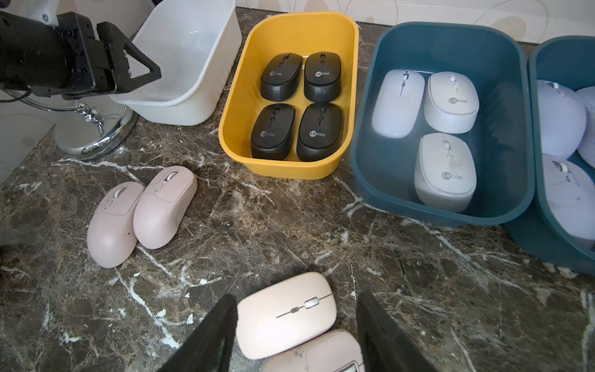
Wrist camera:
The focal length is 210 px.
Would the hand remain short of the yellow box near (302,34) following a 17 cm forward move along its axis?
Yes.
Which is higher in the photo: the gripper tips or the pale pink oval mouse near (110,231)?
The pale pink oval mouse near (110,231).
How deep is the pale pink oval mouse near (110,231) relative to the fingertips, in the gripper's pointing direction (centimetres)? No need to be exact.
15
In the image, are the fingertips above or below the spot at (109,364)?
Above.
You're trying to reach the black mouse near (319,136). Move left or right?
right
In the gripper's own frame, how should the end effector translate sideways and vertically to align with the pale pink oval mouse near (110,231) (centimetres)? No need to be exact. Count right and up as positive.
[-24, -8]
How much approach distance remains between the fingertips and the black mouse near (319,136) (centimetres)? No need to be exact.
21
